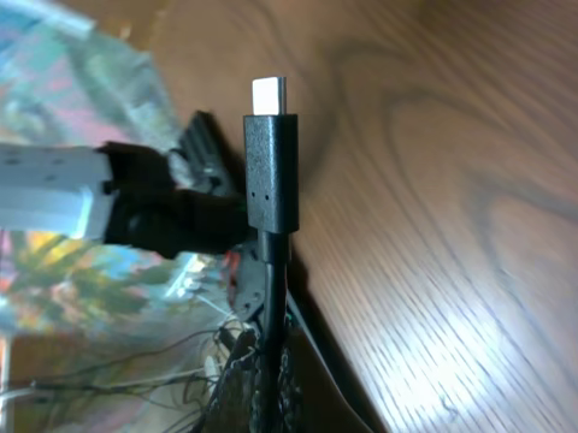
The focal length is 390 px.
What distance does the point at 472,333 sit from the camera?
0.256 meters

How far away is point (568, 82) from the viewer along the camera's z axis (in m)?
0.242

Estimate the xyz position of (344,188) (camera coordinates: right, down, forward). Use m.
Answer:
(0.049, -0.025, 0.350)

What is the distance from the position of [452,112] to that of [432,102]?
19 mm

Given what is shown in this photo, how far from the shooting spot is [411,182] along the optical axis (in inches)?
11.99

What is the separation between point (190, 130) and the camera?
0.536 metres

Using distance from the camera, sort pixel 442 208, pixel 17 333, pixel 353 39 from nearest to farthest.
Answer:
pixel 442 208
pixel 353 39
pixel 17 333

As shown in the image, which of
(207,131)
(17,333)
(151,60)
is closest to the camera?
(207,131)

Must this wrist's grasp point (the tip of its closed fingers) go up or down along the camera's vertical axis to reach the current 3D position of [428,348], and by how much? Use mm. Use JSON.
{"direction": "down", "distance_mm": 56}

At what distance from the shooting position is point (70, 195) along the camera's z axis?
0.892 ft

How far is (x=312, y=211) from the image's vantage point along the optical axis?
37.3 cm

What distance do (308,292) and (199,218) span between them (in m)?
0.121

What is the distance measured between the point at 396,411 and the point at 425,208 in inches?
5.77

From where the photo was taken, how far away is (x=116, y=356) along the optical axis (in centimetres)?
161.8

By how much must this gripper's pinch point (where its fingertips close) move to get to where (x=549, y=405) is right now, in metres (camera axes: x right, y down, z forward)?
(0.149, 0.069, 0.127)

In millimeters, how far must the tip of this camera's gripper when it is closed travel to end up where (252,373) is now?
23

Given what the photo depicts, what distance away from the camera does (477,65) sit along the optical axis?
0.283 meters

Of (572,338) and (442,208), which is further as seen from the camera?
(442,208)

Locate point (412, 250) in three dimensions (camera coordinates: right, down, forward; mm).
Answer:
(90, 25, 294)

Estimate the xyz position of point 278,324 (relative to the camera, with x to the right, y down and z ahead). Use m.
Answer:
(-0.002, 0.025, 0.090)

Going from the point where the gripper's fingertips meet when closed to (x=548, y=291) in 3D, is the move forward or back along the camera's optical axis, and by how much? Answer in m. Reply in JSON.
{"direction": "forward", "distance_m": 0.137}

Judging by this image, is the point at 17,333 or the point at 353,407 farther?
the point at 17,333

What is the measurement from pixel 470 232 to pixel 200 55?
0.491 m

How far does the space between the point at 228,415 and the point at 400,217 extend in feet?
0.872

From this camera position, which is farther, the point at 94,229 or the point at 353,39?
the point at 353,39

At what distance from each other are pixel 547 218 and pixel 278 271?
21.2 cm

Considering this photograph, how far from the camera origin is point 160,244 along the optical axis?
331 millimetres
